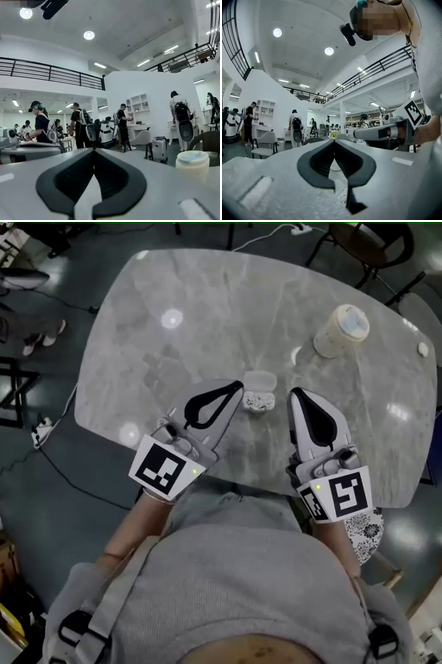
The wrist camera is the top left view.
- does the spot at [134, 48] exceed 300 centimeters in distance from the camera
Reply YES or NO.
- YES
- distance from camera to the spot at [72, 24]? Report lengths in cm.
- About 321 centimeters
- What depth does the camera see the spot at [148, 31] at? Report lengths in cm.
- About 440 centimeters
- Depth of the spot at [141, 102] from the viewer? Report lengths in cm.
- About 345 centimeters
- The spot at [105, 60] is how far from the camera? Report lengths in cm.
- About 576 centimeters
